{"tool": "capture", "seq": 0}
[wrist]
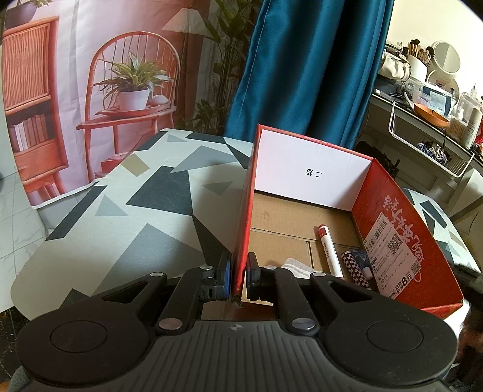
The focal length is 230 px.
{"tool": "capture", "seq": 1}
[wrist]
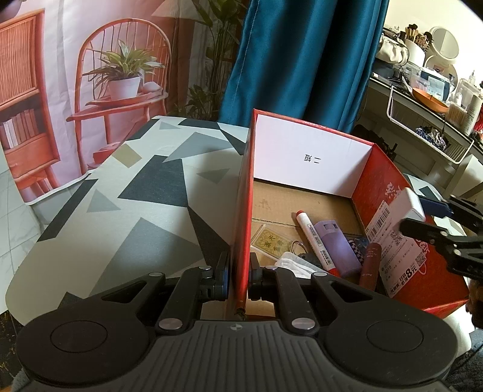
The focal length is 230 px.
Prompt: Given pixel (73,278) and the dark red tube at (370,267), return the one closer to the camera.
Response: Pretty sure it's pixel (73,278).

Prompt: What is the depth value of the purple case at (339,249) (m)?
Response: 0.258 m or so.

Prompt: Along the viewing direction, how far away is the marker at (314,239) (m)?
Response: Depth: 0.272 m.

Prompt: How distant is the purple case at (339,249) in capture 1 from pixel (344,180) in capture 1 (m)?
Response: I get 0.150 m.

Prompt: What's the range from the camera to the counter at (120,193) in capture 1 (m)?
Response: 0.298 m from the camera.

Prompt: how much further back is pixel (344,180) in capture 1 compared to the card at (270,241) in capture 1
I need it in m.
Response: That's about 0.072 m.

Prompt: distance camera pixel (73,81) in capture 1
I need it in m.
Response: Maybe 0.503 m.

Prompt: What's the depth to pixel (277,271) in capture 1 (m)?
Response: About 0.101 m from the camera.

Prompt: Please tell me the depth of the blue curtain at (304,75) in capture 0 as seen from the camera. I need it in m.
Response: That's 0.617 m.

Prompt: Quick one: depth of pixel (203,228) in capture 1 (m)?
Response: Pixel (203,228) in capture 1 sits about 0.283 m away.

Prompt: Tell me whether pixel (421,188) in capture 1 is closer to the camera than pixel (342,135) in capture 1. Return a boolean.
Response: False

